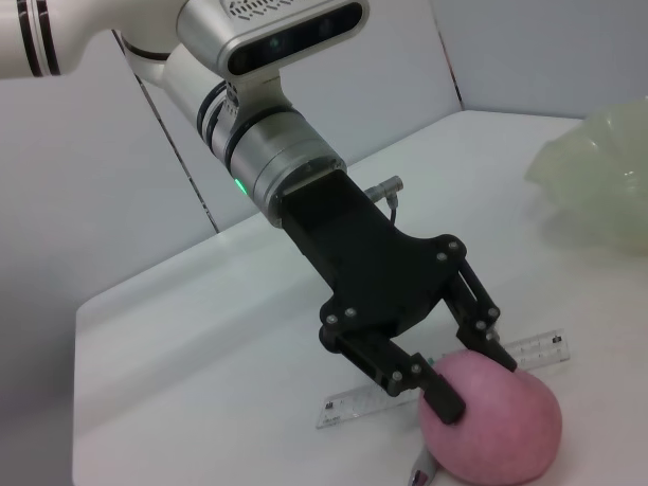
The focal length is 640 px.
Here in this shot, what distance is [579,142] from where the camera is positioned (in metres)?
0.538

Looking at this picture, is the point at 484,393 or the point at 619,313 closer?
the point at 484,393

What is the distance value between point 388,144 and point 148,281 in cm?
38.8

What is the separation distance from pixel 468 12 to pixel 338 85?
0.627 ft

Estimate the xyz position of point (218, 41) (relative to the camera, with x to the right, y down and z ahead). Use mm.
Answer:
(-50, -95, 303)

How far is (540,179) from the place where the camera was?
1.615 feet

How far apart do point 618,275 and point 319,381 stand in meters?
0.217

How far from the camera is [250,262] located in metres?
0.725

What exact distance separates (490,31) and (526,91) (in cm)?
8.8

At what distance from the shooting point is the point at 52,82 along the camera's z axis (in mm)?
752

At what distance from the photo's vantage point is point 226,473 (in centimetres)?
40.8

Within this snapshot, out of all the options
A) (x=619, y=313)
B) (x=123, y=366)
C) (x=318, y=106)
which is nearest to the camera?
(x=619, y=313)

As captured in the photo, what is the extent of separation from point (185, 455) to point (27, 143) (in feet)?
1.577

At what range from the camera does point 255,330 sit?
22.40 inches

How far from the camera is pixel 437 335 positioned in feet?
1.486

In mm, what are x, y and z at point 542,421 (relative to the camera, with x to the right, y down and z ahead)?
(101, 82, 298)

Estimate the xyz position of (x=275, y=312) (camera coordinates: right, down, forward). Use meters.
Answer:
(-0.044, 0.064, 0.584)

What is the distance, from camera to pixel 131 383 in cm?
56.9

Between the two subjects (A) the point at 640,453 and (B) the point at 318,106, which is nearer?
(A) the point at 640,453

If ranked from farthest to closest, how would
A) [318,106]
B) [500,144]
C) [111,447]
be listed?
[318,106] > [500,144] > [111,447]

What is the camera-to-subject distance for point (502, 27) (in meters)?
0.771

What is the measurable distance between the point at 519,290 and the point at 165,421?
0.282 metres

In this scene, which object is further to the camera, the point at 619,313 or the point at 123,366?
the point at 123,366
